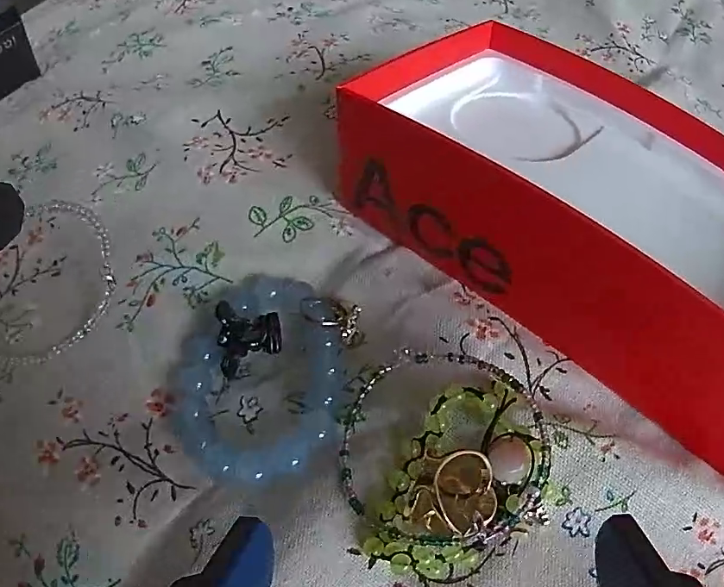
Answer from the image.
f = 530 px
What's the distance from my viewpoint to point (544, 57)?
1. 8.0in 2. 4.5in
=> 1. 8.0in
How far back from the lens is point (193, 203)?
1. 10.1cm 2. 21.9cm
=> 2. 21.9cm
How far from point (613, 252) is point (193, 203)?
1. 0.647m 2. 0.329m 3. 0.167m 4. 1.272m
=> 3. 0.167m
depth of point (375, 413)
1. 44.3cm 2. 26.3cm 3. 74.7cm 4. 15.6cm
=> 4. 15.6cm
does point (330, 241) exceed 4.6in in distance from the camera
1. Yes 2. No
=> 1. Yes
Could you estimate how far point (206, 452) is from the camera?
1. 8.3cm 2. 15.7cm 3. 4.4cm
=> 2. 15.7cm
